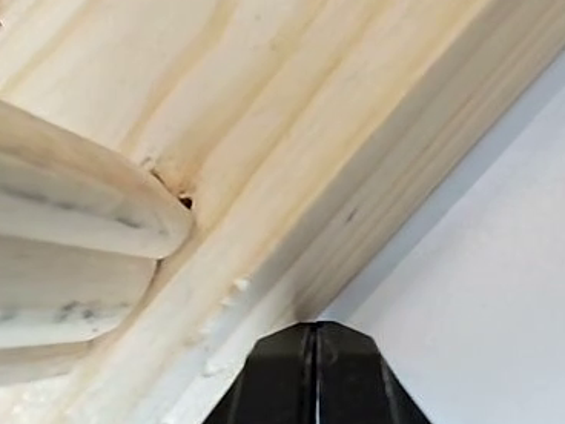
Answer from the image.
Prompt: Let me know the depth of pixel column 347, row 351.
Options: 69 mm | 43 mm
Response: 69 mm

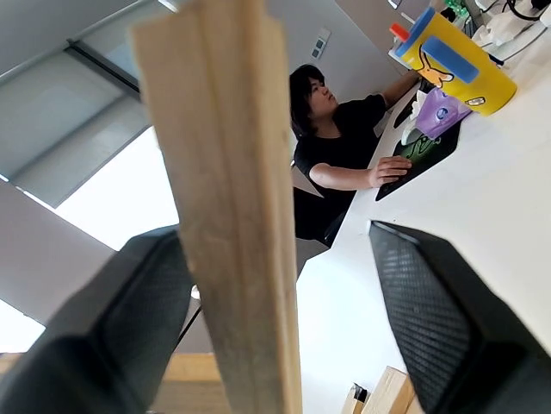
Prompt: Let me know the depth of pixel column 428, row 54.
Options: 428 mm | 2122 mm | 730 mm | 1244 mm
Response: 428 mm

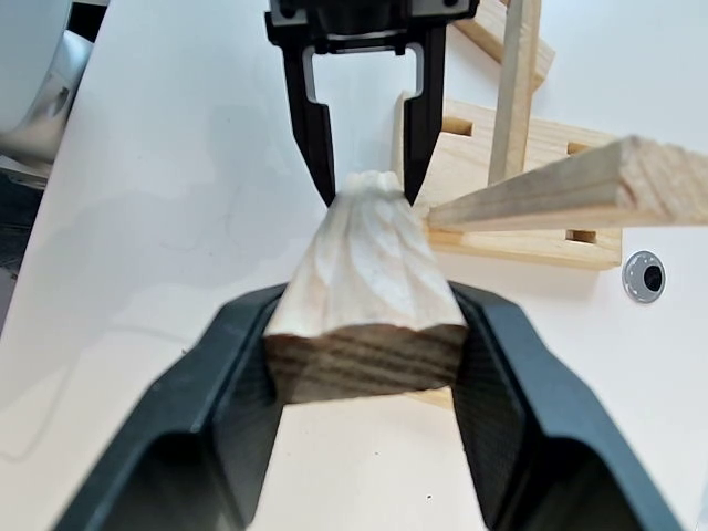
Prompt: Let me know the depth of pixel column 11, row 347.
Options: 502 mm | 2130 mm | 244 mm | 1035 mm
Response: 244 mm

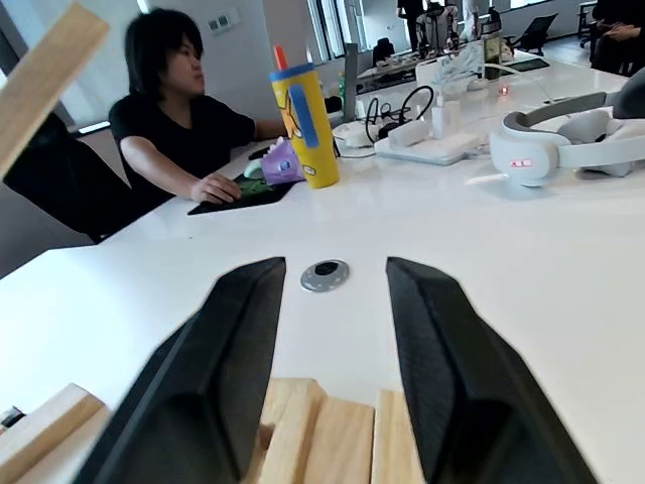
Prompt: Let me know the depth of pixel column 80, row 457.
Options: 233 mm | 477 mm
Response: 233 mm

